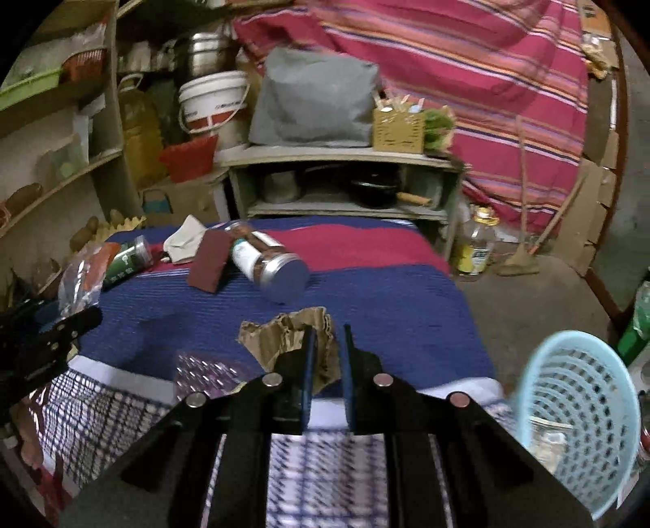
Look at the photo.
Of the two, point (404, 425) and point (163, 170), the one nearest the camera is point (404, 425).
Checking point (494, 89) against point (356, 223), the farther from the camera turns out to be point (494, 89).
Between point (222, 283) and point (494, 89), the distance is 1287 millimetres.
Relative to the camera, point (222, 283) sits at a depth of 321 millimetres.
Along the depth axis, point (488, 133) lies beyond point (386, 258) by 545 millimetres.
